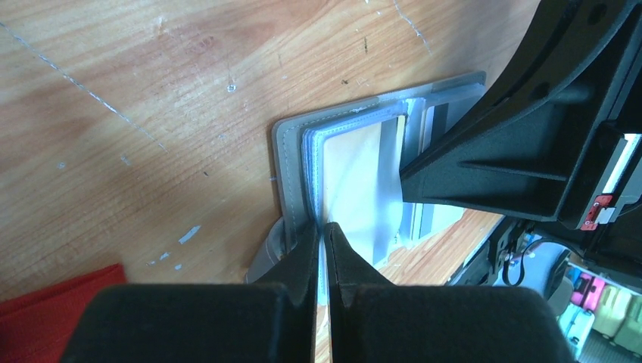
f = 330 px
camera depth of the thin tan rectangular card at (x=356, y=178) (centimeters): 15
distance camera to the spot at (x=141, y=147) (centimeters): 10
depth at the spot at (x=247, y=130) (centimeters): 12
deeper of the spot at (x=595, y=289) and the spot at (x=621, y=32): spot at (x=595, y=289)
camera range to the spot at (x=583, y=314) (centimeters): 345
